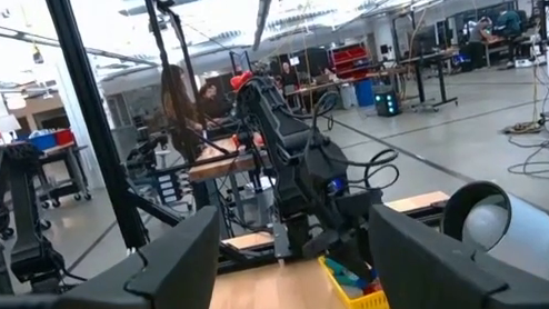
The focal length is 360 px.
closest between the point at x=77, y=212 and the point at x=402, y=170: the point at x=402, y=170
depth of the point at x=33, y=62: 477 centimetres
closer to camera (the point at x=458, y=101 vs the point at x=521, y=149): the point at x=521, y=149
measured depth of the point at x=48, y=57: 483 centimetres
